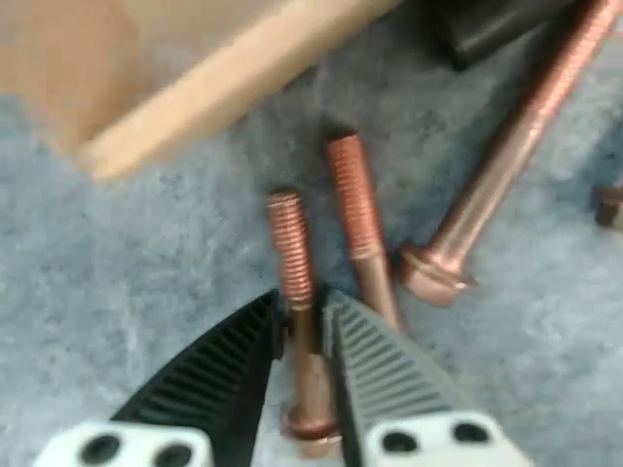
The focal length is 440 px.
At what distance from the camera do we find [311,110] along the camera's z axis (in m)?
0.109

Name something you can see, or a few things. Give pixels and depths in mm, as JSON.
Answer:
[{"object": "bolt", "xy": [293, 253], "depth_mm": 120}]

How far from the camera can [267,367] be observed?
11.4cm

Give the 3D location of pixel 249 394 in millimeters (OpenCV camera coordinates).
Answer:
(-14, 36, 97)

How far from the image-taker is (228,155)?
0.372 ft

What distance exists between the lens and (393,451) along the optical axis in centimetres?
7.5

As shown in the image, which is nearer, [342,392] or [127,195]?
[342,392]

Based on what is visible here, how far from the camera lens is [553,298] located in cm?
12.1

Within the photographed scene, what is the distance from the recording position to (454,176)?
11.2cm

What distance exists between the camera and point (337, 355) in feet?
0.345

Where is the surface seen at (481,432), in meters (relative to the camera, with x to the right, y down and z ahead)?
(0.029, 0.034, 0.076)

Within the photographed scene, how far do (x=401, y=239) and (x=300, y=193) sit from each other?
1.19 inches

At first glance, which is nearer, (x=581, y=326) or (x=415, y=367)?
(x=415, y=367)

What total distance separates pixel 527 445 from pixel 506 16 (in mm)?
124

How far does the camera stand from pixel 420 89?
10.6 cm

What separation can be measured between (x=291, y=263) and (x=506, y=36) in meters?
0.073

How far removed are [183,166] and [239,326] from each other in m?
0.044
